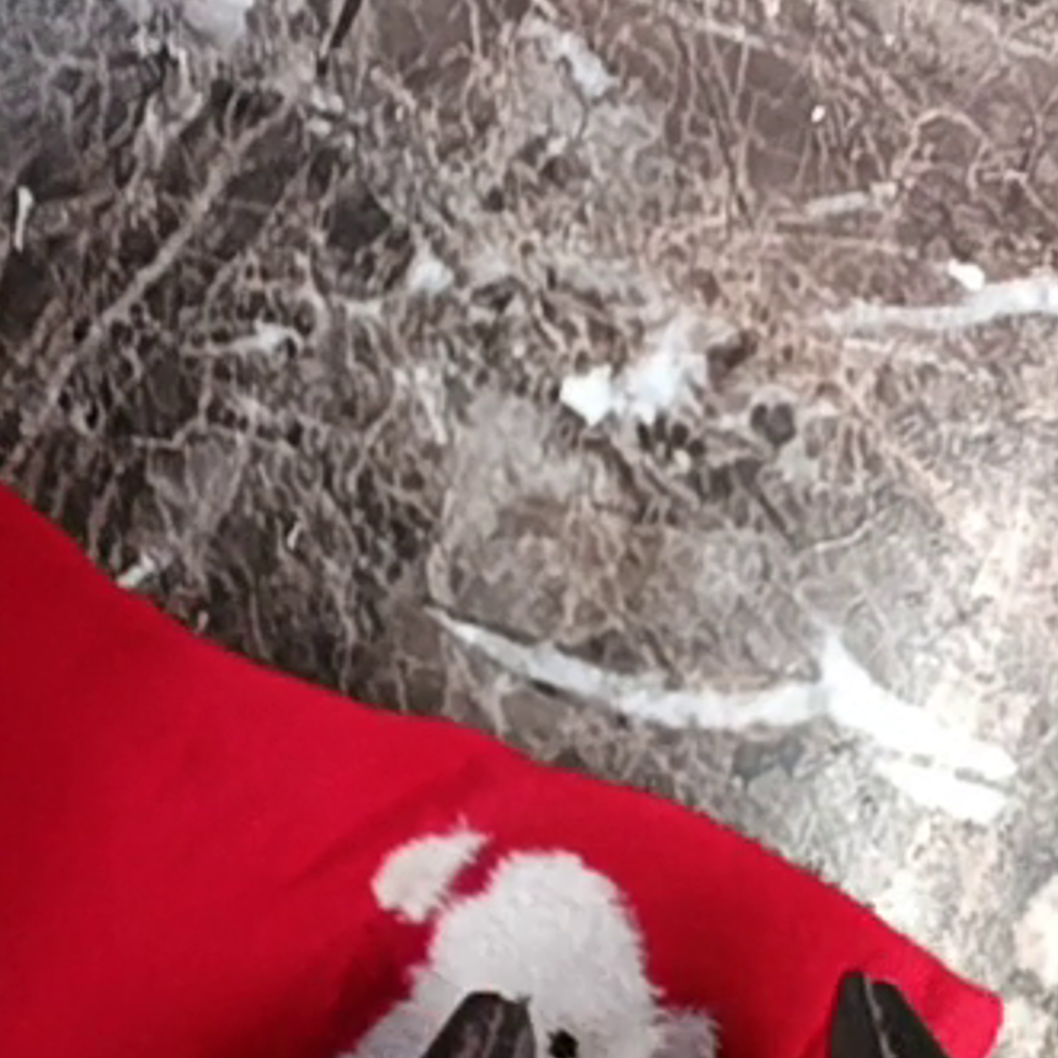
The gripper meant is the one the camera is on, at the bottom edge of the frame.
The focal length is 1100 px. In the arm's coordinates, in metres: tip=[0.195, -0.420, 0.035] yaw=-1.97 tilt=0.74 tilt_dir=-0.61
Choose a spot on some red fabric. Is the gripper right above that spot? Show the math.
Red fabric: pixel (20, 861)
Where the gripper would land: (643, 986)
Error right in the image ≈ -0.067 m
Error up in the image ≈ 0.012 m
Image right, in the arm's axes = (cos(yaw), sin(yaw)) = (cos(-1.97), sin(-1.97)) = (-0.389, -0.921)
Image up, in the arm's axes = (-sin(yaw), cos(yaw)) = (0.921, -0.389)
Move = error right × image right + error up × image up = -0.067 × (-0.389, -0.921) + 0.012 × (0.921, -0.389) = (0.037, 0.057) m
Target = tip + move = (0.195, -0.420) + (0.037, 0.057) = (0.232, -0.363) m
Length of the move = √(0.037² + 0.057²) = 0.068 m
Lined up (within 0.02 m)? 0.068 ≥ 0.02, so no
